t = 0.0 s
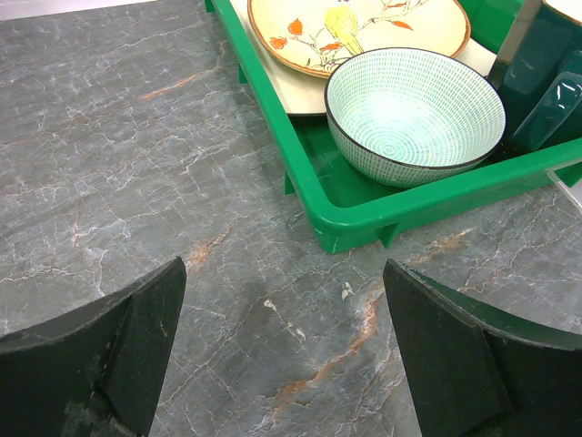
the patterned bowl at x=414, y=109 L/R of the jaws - right
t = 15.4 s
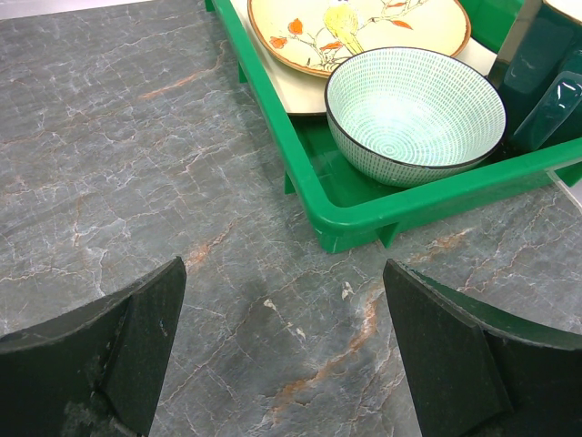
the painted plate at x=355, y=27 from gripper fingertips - 27.6 centimeters
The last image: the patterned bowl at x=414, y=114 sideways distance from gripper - right 9.4 centimeters
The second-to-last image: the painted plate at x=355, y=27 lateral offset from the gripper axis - right 6.5 centimeters
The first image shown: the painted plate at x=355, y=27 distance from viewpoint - 33.0 centimeters
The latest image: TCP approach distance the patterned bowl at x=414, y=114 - 14.5 centimeters
